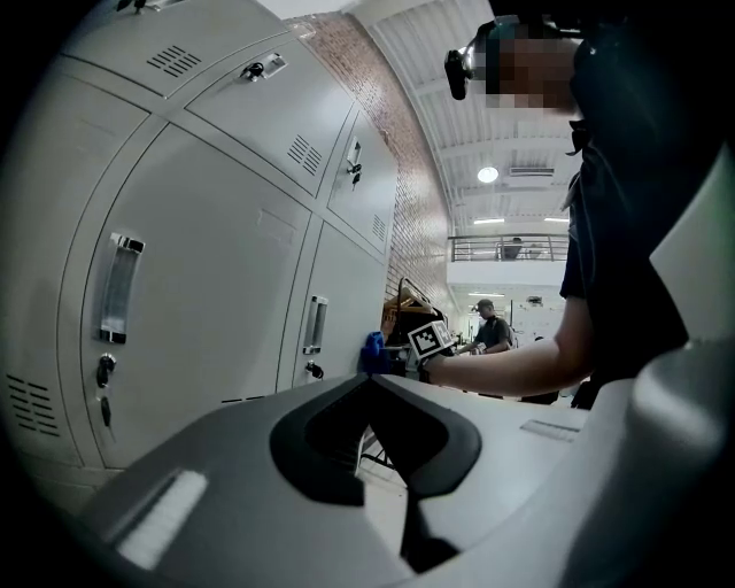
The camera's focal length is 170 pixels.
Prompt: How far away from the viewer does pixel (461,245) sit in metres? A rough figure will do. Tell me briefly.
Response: Pixel (461,245) sits about 4.8 metres away.

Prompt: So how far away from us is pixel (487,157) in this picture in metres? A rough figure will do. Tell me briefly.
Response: That's 3.1 metres.

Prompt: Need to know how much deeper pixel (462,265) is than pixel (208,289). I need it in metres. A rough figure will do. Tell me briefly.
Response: Just about 4.4 metres.

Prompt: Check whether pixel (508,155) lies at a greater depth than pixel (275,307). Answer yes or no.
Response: yes

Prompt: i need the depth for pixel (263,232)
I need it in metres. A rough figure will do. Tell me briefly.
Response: Approximately 0.2 metres.

